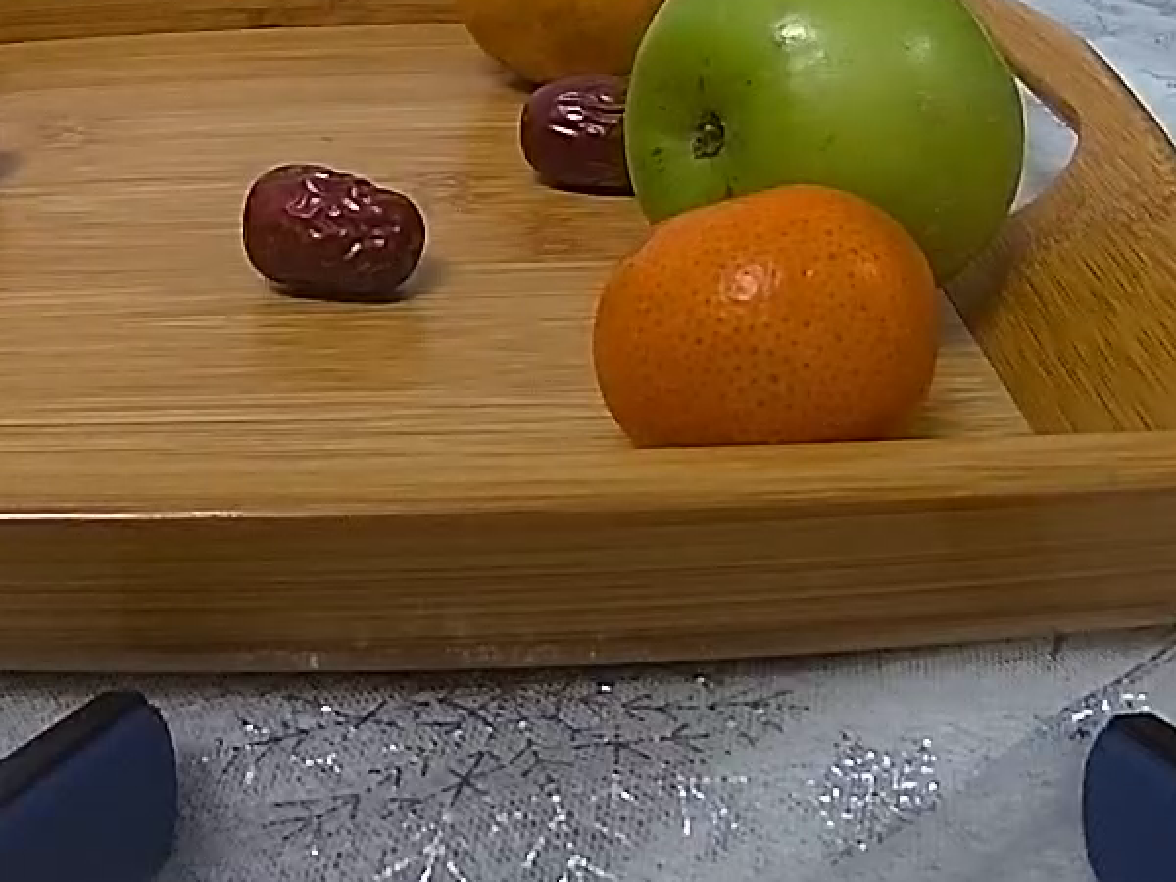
Question: When the dark purple fruit seen at (330, 234) is moved over to the bamboo tray seen at (79, 526), does it end up farther from the camera or closer to it?
Answer: Closer.

Question: Moving the dark purple fruit seen at (330, 234) toward the bamboo tray seen at (79, 526): up or down, as seen in the picture?
Answer: Down.

Question: The dark purple fruit seen at (330, 234): which way does the bamboo tray seen at (79, 526) have to move to get there, right or left?
Answer: Right.

Question: From the dark purple fruit seen at (330, 234), is the green apple down or up in the frame?
Answer: Up.

